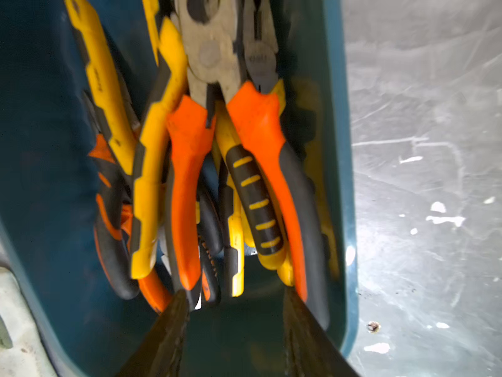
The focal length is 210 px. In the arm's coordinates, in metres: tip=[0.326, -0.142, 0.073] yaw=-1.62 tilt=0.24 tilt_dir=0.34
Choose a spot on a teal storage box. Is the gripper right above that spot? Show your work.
Teal storage box: pixel (8, 72)
Going straight down, the gripper lands at: (238, 252)
Offset right in the picture ≈ -0.119 m
Offset up in the picture ≈ 0.097 m
Picture right, in the arm's axes = (cos(yaw), sin(yaw)) = (cos(-1.62), sin(-1.62)) = (-0.049, -0.999)
Picture up, in the arm's axes = (-sin(yaw), cos(yaw)) = (0.999, -0.049)
Move = offset right · picture right + offset up · picture up = -0.119 · (-0.049, -0.999) + 0.097 · (0.999, -0.049) = (0.103, 0.114) m
Target = tip + move = (0.326, -0.142) + (0.103, 0.114) = (0.429, -0.028) m
Distance to move = √(0.103² + 0.114²) = 0.154 m
Lined up (within 0.02 m)? 0.154 ≥ 0.02, so no
